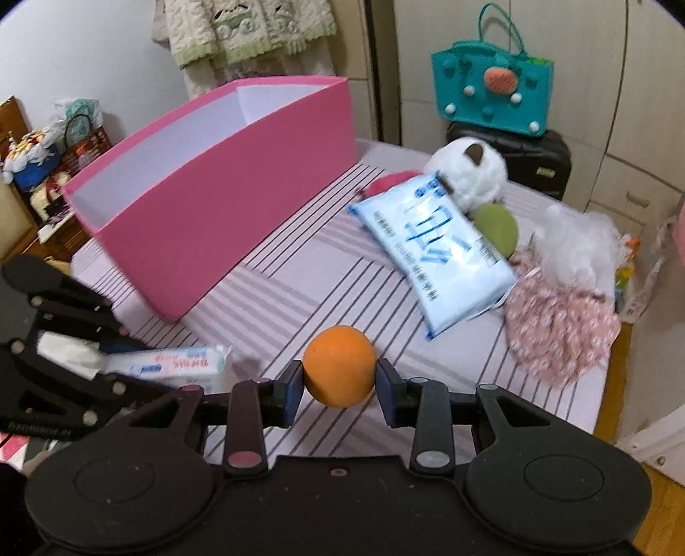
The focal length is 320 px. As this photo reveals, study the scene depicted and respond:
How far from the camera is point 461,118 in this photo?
70.7 centimetres

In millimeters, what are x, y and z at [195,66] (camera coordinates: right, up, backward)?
(-419, 683, -690)

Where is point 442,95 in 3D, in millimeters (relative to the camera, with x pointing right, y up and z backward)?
(274, 528, -682)

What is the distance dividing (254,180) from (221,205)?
0.126 feet

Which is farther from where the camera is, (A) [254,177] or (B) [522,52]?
(B) [522,52]

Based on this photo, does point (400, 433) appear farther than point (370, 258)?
No

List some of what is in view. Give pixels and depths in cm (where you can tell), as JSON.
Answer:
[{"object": "orange ball", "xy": [340, 371], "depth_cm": 13.7}, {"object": "large wipes pack", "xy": [433, 252], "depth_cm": 22.0}, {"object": "white plush", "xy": [466, 170], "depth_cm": 24.0}, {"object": "green ball", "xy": [496, 228], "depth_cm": 22.7}, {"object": "white mesh puff", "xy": [577, 243]}]

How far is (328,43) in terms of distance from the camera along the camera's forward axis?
953 mm

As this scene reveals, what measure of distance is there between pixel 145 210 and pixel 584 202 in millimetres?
1193

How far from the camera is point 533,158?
0.640 m

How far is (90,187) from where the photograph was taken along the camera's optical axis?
27.8 centimetres

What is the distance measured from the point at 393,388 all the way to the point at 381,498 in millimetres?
60

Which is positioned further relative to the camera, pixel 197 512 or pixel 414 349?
pixel 414 349

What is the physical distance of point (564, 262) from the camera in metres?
0.178

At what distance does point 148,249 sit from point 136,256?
0.010 meters

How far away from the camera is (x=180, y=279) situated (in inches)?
9.25

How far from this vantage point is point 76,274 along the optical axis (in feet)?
1.051

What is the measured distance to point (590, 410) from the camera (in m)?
0.157
